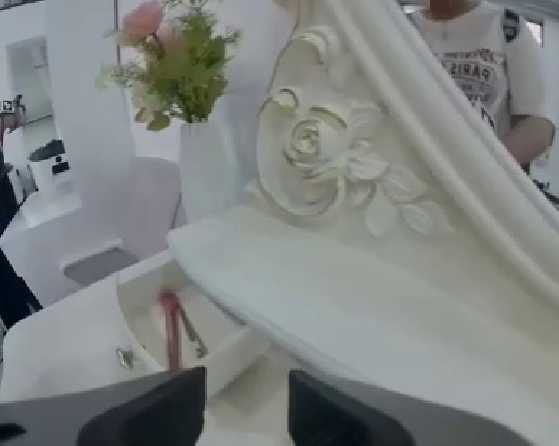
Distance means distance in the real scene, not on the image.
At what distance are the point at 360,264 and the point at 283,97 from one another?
18.4 cm

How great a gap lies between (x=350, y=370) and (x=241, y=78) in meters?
0.365

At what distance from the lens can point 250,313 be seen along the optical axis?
14.6cm

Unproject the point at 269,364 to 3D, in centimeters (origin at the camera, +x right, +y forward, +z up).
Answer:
(-0.7, 18.8, -14.0)

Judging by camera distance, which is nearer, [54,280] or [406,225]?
[406,225]

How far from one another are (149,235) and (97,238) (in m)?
0.353

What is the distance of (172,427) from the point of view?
0.055m

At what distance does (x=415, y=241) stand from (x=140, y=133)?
81.5 centimetres

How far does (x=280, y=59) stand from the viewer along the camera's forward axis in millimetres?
201

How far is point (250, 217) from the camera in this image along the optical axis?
28.7 centimetres

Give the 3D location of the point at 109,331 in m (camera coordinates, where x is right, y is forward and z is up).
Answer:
(-0.217, 0.205, -0.133)

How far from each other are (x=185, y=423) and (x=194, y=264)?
0.476ft

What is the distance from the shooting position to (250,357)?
0.547 ft

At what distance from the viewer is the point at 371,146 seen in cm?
18.1

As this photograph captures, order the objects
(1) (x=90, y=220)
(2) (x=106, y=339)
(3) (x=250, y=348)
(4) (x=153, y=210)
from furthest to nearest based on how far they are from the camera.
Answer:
(1) (x=90, y=220)
(4) (x=153, y=210)
(2) (x=106, y=339)
(3) (x=250, y=348)

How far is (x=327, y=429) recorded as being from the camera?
0.061 meters

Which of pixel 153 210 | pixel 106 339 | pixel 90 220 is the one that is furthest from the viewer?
pixel 90 220

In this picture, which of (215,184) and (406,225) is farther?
(215,184)

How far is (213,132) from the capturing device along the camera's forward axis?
281mm

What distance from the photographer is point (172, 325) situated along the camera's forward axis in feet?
0.681

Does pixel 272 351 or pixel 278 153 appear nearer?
pixel 272 351

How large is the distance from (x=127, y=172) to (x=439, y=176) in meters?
0.915

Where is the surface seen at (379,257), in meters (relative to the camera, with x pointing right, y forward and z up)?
(0.097, 0.205, -0.031)
